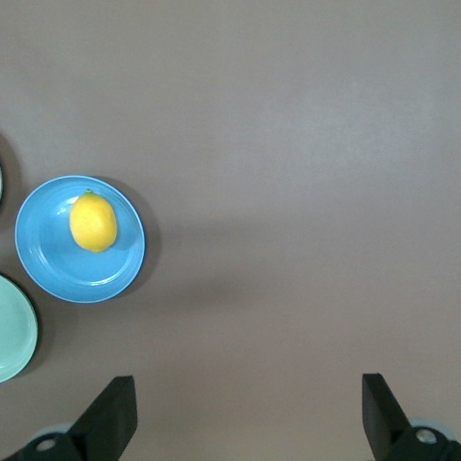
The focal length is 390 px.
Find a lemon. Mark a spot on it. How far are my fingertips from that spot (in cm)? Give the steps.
Where the fingertips would meet: pixel (250, 380), depth ≈ 16.4 cm
Lemon: pixel (92, 219), depth ≈ 54.6 cm
Forward = object depth - fingertip depth = 54.6 - 16.4 = 38.2 cm
Right of the fingertips ≈ -25.0 cm
Down from the fingertips ≈ -9.0 cm
Distance = √(forward² + right² + down²) = √(38.2² + (-25.0)² + (-9.0)²) = 46.5 cm
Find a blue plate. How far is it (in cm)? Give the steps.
Position in the image: (73, 273)
Edge pixels: (15, 239), (144, 239)
Size in pixels = 144 - 15 = 129 px
Real size ≈ 19.6 cm
Distance = focal length × real size / size in pixels = 390 × 19.6 / 129 = 59.3 cm
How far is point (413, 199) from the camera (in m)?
0.597
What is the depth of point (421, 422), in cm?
65.6
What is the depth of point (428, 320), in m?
0.625
